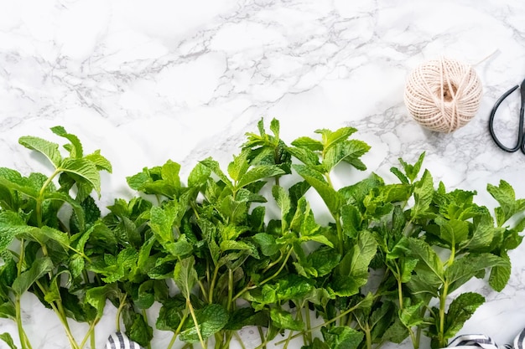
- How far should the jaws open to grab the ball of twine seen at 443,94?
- 0.067 metres
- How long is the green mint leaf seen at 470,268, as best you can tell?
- 0.054 metres
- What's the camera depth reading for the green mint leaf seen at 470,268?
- 0.785 metres
